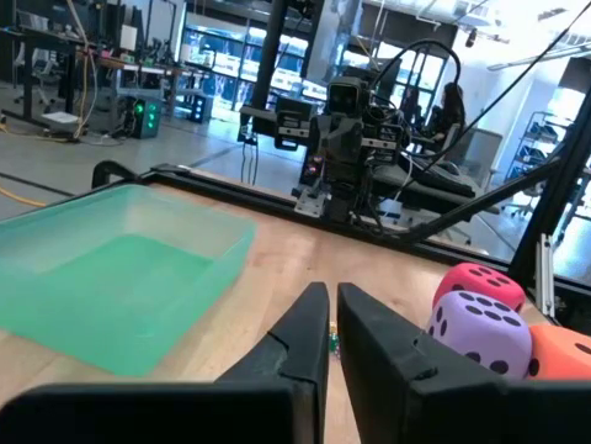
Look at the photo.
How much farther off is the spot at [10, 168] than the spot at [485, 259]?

Around 204.3 cm deeper.

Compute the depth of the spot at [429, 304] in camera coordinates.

I'd estimate 56.6 cm.

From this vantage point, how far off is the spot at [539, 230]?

Approximately 71.5 cm.

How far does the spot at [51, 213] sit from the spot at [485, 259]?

They're about 74.1 cm apart.

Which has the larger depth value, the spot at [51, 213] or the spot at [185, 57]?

It's the spot at [185, 57].

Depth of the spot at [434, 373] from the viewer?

6.0 cm, roughly.

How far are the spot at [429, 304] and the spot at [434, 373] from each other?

54.2 cm

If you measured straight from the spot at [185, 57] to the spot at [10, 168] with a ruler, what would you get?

Close to 261.8 cm.

